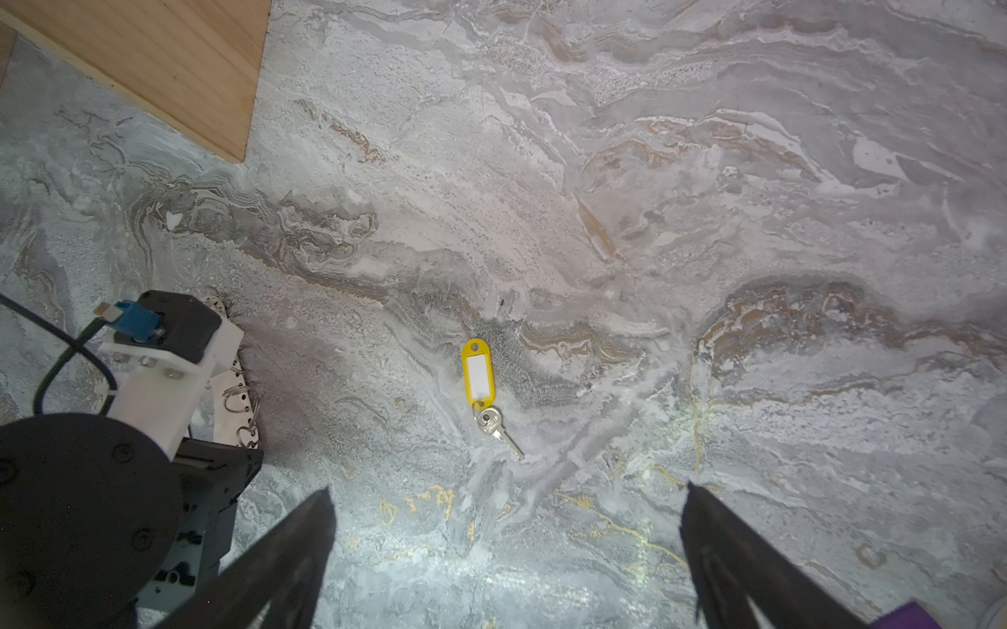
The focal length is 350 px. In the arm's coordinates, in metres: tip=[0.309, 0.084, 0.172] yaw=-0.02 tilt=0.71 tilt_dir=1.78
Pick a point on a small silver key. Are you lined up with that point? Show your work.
Small silver key: at (491, 420)
Spot straight below the gripper: (545, 435)
Gap right in the image ≈ -0.039 m
Gap up in the image ≈ 0.008 m
Image right, in the arm's axes = (cos(yaw), sin(yaw)) = (cos(-0.02), sin(-0.02)) = (1.000, -0.020)
Image up, in the arm's axes = (-sin(yaw), cos(yaw)) = (0.020, 1.000)
Move = gap right × image right + gap up × image up = -0.039 × (1.000, -0.020) + 0.008 × (0.020, 1.000) = (-0.039, 0.009) m
New position = tip + move = (0.309, 0.084) + (-0.039, 0.009) = (0.270, 0.093) m
Distance to move = √((-0.039)² + 0.009²) = 0.040 m
Lined up (within 0.02 m)? 0.040 ≥ 0.02, so no
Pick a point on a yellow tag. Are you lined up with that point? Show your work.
Yellow tag: at (477, 365)
Spot straight below the gripper: (545, 435)
Gap right in the image ≈ -0.049 m
Gap up in the image ≈ 0.046 m
Image right, in the arm's axes = (cos(yaw), sin(yaw)) = (cos(-0.02), sin(-0.02)) = (1.000, -0.020)
Image up, in the arm's axes = (-sin(yaw), cos(yaw)) = (0.020, 1.000)
Move = gap right × image right + gap up × image up = -0.049 × (1.000, -0.020) + 0.046 × (0.020, 1.000) = (-0.048, 0.047) m
New position = tip + move = (0.309, 0.084) + (-0.048, 0.047) = (0.261, 0.131) m
Distance to move = √((-0.048)² + 0.047²) = 0.067 m
Lined up (within 0.02 m)? 0.067 ≥ 0.02, so no
